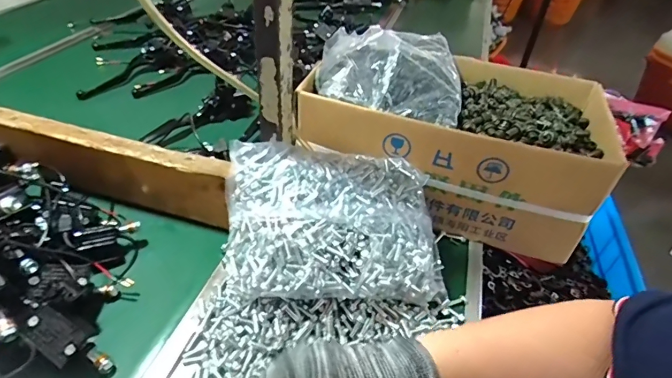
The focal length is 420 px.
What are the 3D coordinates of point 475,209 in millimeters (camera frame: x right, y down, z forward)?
(178, 26, 538)

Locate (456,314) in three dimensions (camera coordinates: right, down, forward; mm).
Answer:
(136, 142, 475)

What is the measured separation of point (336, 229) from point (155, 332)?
21.9 cm

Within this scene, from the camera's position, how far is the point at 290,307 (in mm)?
437

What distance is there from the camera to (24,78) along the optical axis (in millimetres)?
866

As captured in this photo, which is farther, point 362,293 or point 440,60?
point 440,60

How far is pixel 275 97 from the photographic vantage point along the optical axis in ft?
1.440

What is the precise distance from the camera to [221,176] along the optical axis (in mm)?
489

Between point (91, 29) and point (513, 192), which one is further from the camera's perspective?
point (91, 29)

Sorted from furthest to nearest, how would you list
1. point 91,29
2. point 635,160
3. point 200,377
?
point 635,160 → point 91,29 → point 200,377

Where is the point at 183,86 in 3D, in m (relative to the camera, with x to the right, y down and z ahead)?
(-0.277, -0.186, 0.765)

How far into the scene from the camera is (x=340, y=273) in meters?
0.441

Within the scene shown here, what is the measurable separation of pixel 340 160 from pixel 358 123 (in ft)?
0.180

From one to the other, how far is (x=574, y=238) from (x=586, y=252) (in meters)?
0.442

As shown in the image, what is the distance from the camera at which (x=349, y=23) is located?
105.8 cm

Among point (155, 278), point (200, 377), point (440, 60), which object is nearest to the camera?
point (200, 377)

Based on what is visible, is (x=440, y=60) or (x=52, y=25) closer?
(x=440, y=60)

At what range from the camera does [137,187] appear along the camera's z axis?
0.548 metres

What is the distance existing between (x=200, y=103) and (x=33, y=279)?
0.406 meters

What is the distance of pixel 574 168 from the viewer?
457mm

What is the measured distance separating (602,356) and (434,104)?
12.34 inches

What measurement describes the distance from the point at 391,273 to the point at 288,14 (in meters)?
0.279

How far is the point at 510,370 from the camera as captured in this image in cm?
28.9
